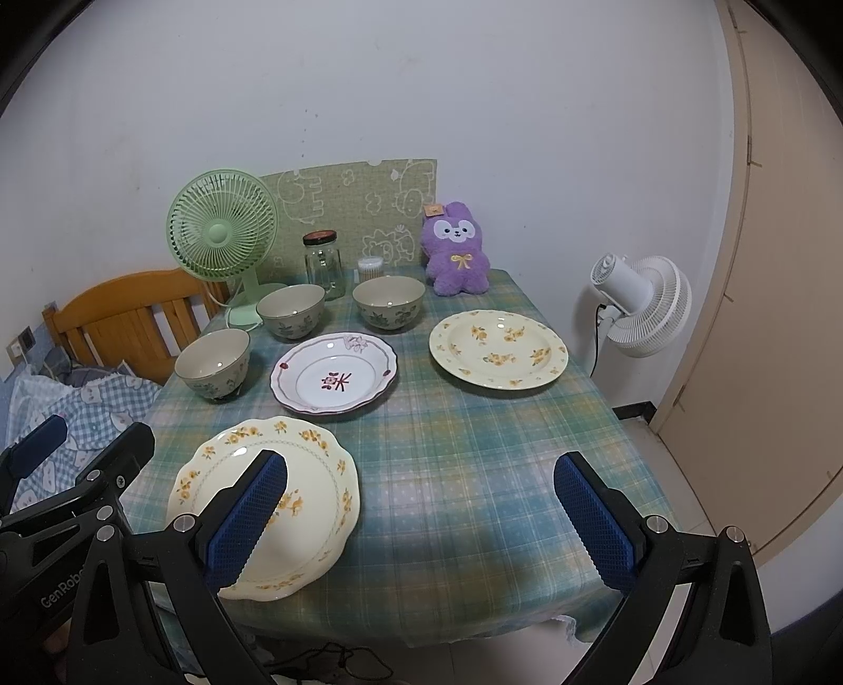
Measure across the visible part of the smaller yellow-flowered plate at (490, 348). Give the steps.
Actual size ~ 20.4 cm
Edge pixels: (428, 340), (567, 359)
Size in pixels = sqrt((567 - 428)**2 + (359 - 340)**2) = 140 px
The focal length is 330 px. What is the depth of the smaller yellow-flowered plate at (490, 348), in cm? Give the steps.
Distance from the camera = focal length * actual size / size in pixels = 330 * 20.4 / 140 = 48.1 cm
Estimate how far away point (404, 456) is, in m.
0.348
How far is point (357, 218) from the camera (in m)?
0.695
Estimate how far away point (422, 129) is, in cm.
58.2
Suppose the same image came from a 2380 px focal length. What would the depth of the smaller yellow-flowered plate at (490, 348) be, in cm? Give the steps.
Distance from the camera = focal length * actual size / size in pixels = 2380 * 20.4 / 140 = 346.8 cm
